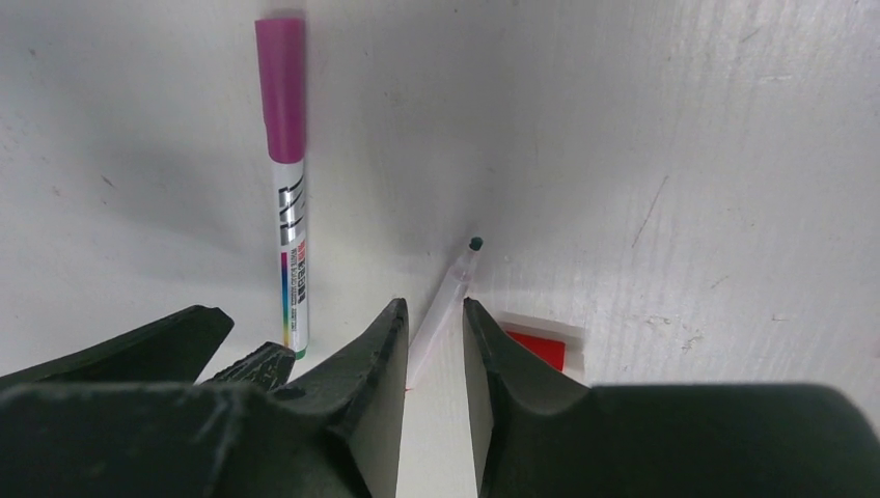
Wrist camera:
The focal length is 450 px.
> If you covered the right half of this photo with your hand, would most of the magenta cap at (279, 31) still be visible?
Yes.
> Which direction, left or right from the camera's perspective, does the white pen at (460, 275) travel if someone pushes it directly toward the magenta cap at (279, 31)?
Left.
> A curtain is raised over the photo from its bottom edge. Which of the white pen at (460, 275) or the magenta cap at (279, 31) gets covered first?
The white pen.
